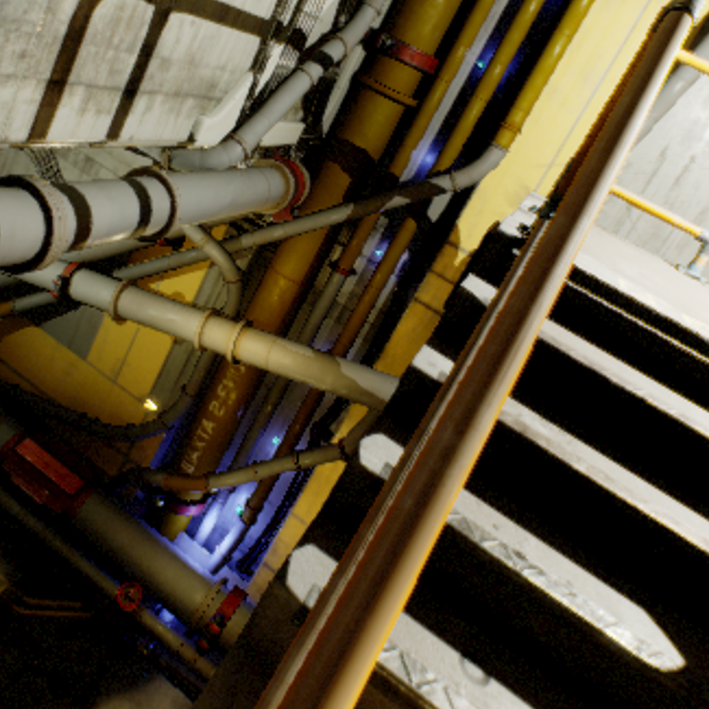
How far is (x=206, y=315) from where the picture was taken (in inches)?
380

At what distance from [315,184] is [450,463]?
29.3 feet

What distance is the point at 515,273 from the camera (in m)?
2.78

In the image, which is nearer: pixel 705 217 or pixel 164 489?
pixel 705 217

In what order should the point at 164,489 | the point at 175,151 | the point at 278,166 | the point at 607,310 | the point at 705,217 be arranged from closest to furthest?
1. the point at 607,310
2. the point at 175,151
3. the point at 278,166
4. the point at 705,217
5. the point at 164,489

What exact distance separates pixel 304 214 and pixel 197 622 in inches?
241

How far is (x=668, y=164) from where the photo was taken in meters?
8.50

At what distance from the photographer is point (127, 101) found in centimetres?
511

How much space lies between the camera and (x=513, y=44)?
8589 mm

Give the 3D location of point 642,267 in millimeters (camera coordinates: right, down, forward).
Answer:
(1708, -564, 4310)

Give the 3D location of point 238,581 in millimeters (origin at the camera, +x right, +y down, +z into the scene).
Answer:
(-1952, 3542, 12173)

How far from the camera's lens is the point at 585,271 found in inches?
126

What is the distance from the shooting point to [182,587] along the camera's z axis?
11.0 m

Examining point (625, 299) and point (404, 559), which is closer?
point (404, 559)

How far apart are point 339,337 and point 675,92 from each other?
5.43 metres

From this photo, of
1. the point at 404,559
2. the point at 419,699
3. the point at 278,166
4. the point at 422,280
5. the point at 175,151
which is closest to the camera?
the point at 404,559

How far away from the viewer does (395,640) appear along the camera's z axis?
2.20 metres

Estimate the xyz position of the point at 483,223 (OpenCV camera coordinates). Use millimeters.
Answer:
(1693, -1813, 9332)

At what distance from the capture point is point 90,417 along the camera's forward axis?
12.0 metres

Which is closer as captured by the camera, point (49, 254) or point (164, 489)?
point (49, 254)

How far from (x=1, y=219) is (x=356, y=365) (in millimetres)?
5969

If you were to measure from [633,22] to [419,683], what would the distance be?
837 cm

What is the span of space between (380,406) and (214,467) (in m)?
3.81
